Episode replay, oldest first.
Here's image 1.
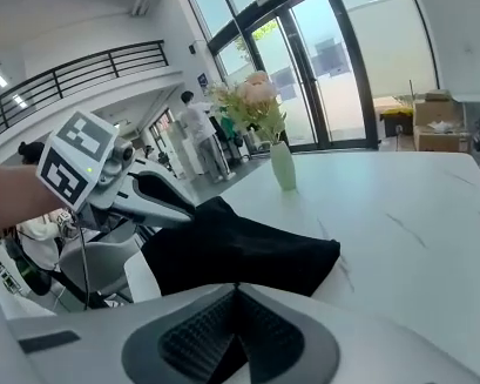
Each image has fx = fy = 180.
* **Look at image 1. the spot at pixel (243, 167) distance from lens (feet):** 12
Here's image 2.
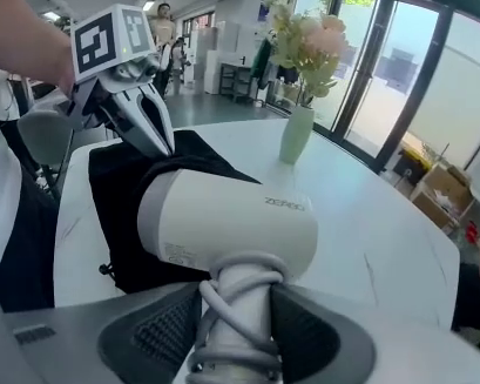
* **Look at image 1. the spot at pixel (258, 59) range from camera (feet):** 9
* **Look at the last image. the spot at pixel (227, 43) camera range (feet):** 11
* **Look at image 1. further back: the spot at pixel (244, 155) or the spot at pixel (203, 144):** spot at pixel (244, 155)
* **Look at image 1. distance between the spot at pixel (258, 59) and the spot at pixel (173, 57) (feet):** 8
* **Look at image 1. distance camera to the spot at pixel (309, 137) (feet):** 10
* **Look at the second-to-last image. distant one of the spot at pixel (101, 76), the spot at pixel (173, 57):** spot at pixel (173, 57)
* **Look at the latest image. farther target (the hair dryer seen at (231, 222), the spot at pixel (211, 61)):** spot at pixel (211, 61)
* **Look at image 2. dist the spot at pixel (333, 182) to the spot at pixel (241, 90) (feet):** 12
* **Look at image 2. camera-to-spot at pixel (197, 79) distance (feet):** 13
